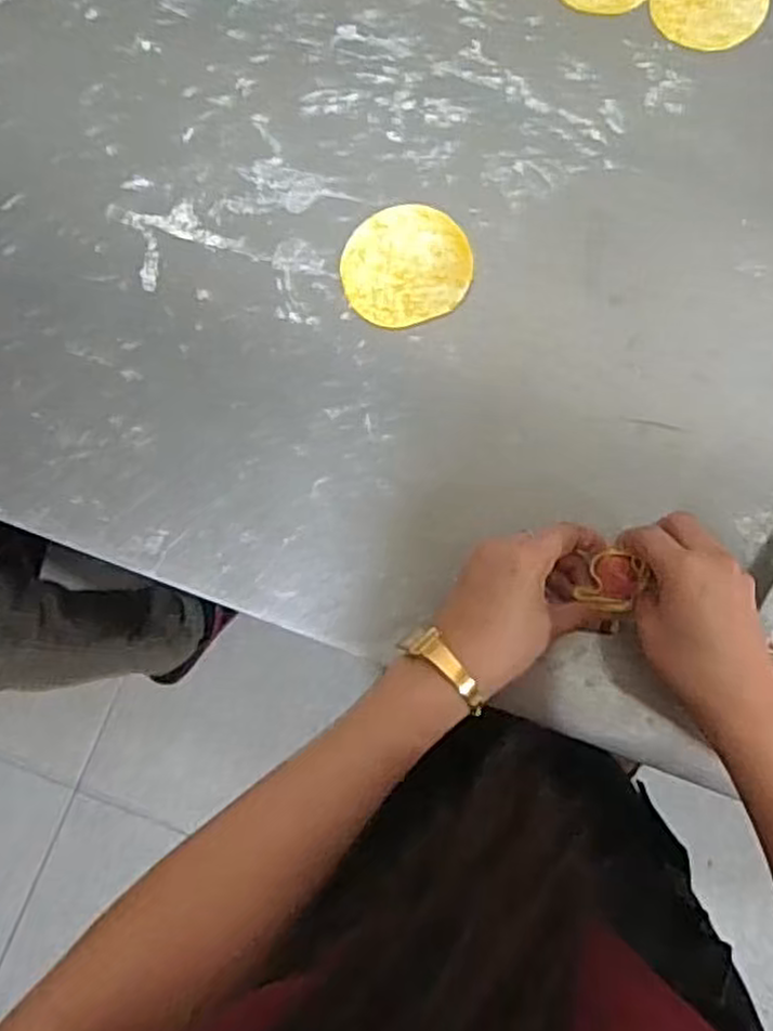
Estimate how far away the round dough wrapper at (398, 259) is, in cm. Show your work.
Edge pixels: (338, 267), (474, 267)
Physical size ≈ 9.5 cm
Size in pixels = 474 - 338 = 136 px
Focal length ≈ 770 px
Distance = focal length * physical size / size in pixels = 770 * 9.5 / 136 = 53.8 cm
